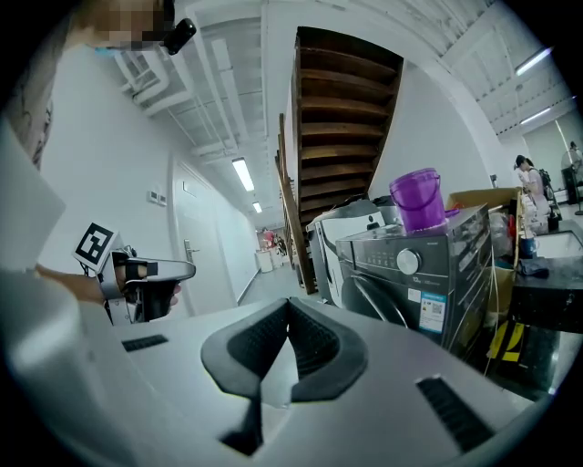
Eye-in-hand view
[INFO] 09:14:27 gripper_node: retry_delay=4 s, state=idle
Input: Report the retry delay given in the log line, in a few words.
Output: 4 s
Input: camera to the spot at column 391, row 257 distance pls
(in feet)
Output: 1 ft
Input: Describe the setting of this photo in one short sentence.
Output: It is an indoor space with white walls and exposed ceiling pipes.
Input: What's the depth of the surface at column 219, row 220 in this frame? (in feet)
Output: 8 ft
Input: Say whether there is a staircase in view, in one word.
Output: Yes
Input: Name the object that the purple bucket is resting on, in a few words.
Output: A dark front-loading washing machine
